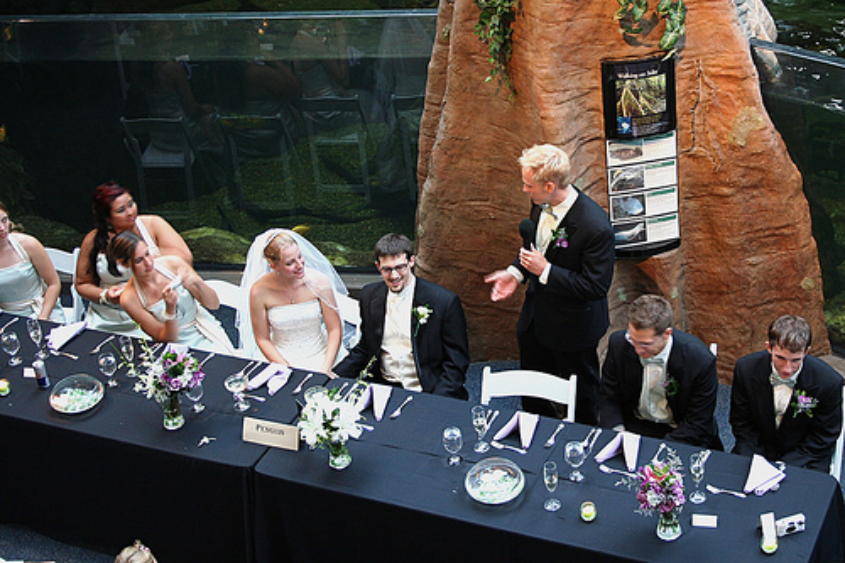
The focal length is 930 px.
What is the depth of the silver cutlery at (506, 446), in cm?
404.7
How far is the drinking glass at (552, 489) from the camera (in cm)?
369.1
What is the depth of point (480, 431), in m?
4.021
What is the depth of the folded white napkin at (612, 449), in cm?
391.4
